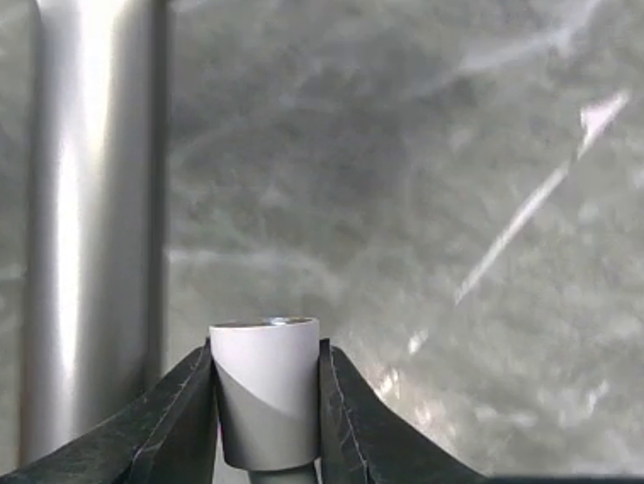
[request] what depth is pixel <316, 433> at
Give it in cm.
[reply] 13.5 cm.
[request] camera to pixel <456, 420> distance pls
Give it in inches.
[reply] 8.4 in.
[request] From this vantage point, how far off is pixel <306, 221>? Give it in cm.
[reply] 25.5 cm.
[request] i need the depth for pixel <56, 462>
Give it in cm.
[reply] 8.0 cm.
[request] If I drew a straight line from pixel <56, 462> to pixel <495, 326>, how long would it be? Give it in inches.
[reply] 6.6 in.
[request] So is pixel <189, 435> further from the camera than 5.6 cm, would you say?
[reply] Yes.
